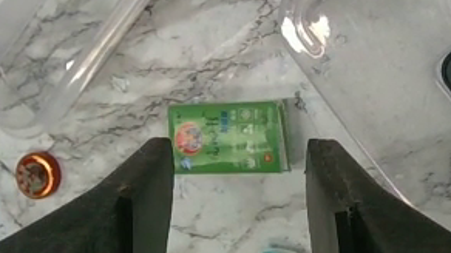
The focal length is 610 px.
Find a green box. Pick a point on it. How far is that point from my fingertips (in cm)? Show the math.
Where the fingertips would meet: at (239, 150), depth ~ 14.9 cm
Green box: at (218, 138), depth ~ 28.4 cm
Forward = object depth - fingertip depth = 28.4 - 14.9 = 13.5 cm
Right of the fingertips ~ -1.6 cm
Down from the fingertips ~ 1.1 cm
Total distance = sqrt(forward**2 + right**2 + down**2) = sqrt(13.5**2 + (-1.6)**2 + 1.1**2) = 13.6 cm
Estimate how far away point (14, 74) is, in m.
0.344
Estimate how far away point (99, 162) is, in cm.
32.9
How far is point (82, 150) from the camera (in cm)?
33.1
